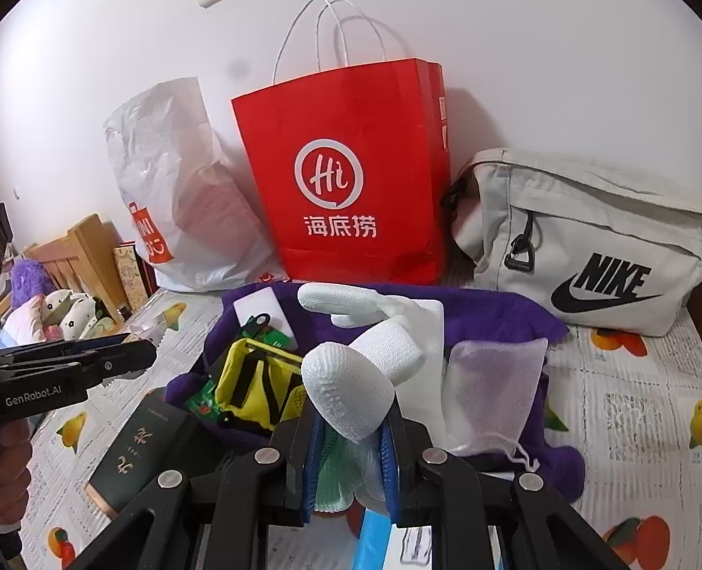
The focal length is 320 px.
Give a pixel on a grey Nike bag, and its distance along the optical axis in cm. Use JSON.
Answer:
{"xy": [592, 242], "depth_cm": 25.0}

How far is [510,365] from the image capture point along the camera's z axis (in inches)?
8.59

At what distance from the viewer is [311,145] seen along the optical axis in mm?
328

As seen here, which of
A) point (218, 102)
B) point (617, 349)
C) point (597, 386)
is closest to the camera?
point (597, 386)

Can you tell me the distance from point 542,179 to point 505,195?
0.150 feet

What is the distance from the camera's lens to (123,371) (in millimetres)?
151

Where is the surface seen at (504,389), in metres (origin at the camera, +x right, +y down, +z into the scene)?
(0.111, 0.074, 0.202)

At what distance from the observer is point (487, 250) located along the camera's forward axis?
0.337 meters

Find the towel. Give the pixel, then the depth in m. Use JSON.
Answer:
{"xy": [499, 314], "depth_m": 0.306}

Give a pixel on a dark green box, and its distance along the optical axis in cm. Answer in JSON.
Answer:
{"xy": [143, 454], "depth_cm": 18.8}

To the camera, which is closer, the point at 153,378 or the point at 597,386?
the point at 597,386

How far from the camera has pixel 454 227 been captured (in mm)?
363

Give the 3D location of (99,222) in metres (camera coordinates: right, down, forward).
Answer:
(-0.764, -0.214, 0.736)

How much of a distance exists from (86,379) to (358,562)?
176 mm

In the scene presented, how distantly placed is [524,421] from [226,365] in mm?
250

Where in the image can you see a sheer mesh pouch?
(494, 392)

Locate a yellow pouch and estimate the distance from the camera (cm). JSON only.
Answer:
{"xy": [262, 381], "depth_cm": 27.1}

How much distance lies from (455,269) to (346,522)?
0.343 m

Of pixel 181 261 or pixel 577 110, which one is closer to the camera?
pixel 577 110

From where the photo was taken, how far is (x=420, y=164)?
11.81 inches

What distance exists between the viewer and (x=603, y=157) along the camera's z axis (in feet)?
0.998

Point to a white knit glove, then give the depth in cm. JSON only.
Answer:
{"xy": [349, 402], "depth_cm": 8.5}

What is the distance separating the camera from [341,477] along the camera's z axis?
0.108 m
